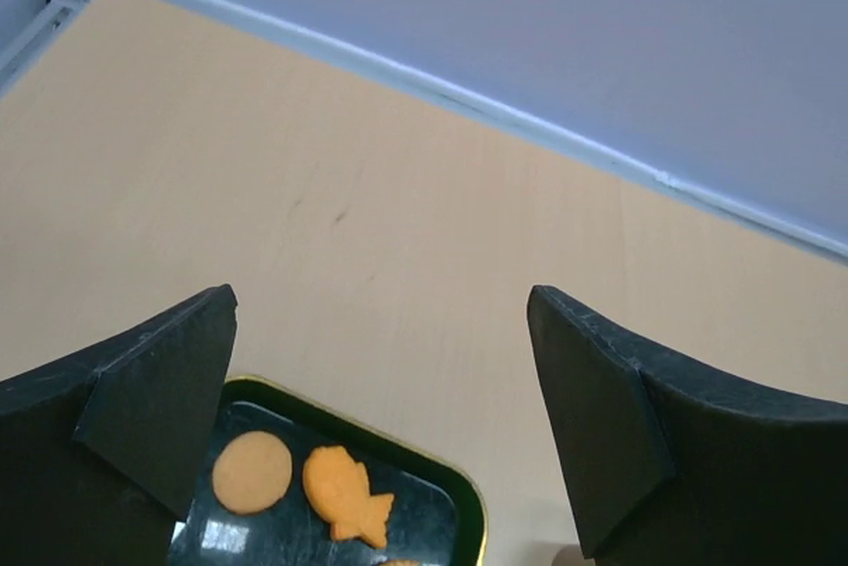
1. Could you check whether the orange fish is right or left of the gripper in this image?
left
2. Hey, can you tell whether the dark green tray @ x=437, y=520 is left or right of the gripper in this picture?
right
